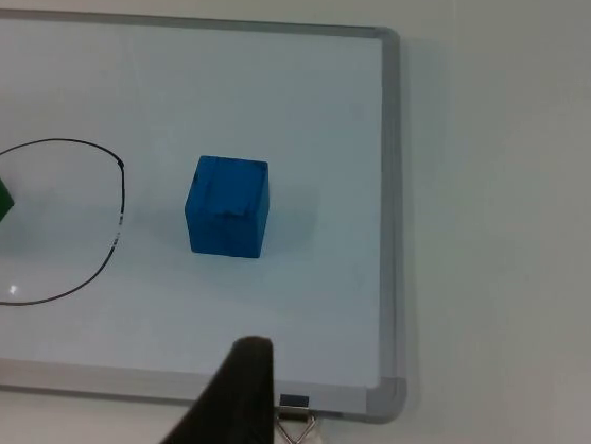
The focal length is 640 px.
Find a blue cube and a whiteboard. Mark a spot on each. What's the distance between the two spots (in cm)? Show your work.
Blue cube: at (228, 200), depth ~ 42.9 cm
Whiteboard: at (148, 94), depth ~ 57.6 cm
Offset in the image plane ~ 13.0 cm
Depth offset = 57.6 - 42.9 = 14.7 cm
Distance = sqrt(offset in the image plane**2 + depth offset**2) = sqrt(13.0**2 + 14.7**2) = 19.6 cm
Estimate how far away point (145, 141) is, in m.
0.536
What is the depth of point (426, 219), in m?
0.488
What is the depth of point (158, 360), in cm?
40.9
